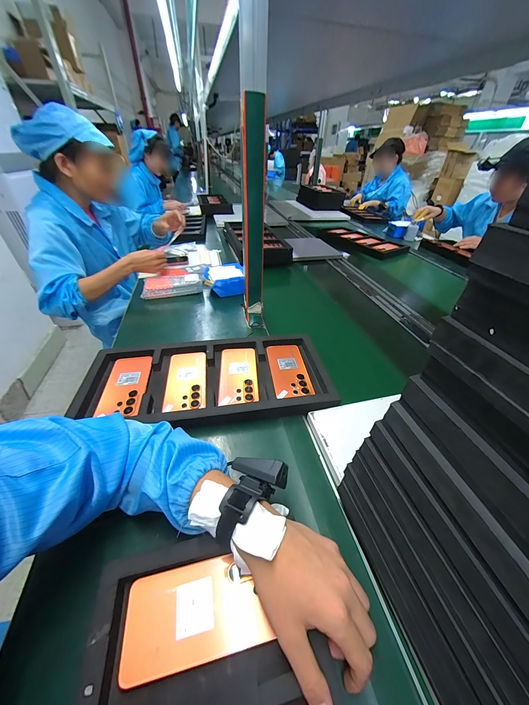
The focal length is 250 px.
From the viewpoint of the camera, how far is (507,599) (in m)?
0.158

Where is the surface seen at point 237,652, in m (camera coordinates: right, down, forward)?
(-0.025, 0.286, 0.235)

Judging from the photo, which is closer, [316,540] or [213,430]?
[316,540]

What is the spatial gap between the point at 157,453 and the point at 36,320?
1.650 meters

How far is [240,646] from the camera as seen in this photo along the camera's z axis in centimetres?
23.8

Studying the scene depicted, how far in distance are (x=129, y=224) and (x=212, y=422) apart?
39.51 inches

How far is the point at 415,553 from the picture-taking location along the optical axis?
0.745 ft

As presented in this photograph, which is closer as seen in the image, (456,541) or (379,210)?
(456,541)

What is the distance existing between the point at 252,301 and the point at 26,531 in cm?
58.0

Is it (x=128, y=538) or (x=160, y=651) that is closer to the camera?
(x=160, y=651)

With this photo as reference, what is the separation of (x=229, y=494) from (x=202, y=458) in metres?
0.066

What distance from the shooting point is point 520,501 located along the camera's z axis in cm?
15.0

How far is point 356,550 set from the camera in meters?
0.309

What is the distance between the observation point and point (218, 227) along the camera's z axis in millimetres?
1526

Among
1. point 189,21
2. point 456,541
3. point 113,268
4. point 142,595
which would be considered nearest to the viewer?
point 456,541

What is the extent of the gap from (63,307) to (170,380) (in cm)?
48.9

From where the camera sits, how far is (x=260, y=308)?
698 millimetres

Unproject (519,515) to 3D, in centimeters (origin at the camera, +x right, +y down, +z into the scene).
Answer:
(15.7, 10.0, 15.2)

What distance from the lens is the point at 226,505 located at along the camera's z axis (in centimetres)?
27.3

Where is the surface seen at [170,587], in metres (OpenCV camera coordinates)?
(-0.103, 0.257, 0.273)

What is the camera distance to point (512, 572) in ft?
0.497

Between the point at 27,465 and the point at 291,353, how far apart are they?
46.4cm

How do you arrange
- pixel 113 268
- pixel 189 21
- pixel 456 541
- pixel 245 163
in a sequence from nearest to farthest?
pixel 456 541, pixel 245 163, pixel 113 268, pixel 189 21
